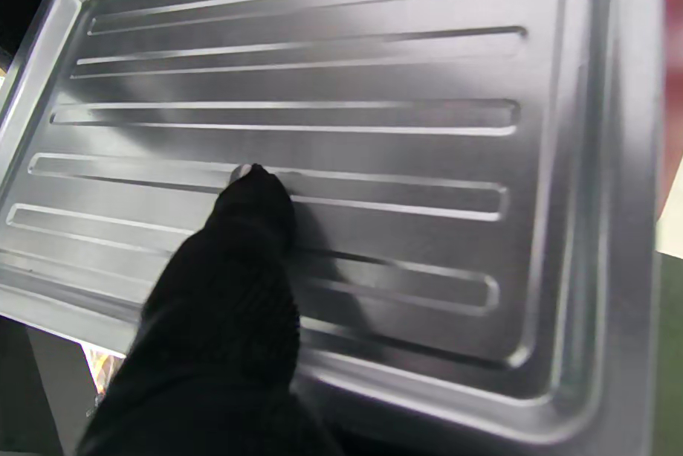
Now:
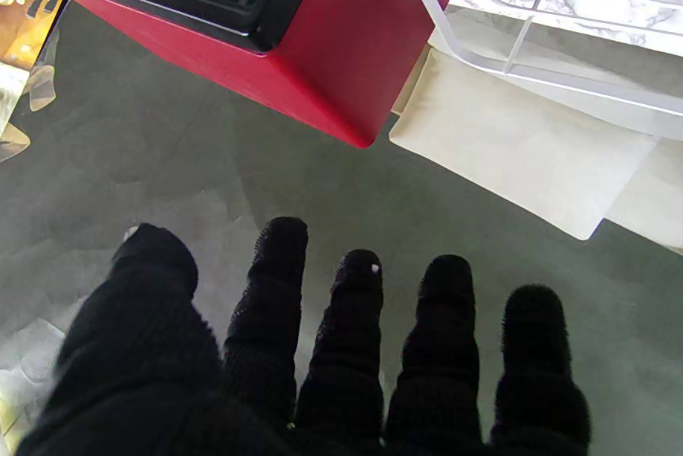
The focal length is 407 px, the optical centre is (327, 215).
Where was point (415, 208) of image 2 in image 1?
[663, 318]
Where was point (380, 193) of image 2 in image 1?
hidden
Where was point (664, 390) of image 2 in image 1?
out of view
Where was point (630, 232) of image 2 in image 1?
out of view
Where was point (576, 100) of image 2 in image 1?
out of view
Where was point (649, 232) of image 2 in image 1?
out of view
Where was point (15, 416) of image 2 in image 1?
out of view
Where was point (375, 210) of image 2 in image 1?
hidden
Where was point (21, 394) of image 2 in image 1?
out of view
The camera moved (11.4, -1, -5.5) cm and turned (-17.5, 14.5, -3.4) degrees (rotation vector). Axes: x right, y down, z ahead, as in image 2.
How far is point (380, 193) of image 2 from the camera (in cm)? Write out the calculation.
Same point in image 1: hidden, so can't triangulate
Estimated depth ≈ 61.4 cm
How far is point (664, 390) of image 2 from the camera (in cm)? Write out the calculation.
Same point in image 1: out of view, so can't triangulate
Estimated depth ≈ 45.8 cm
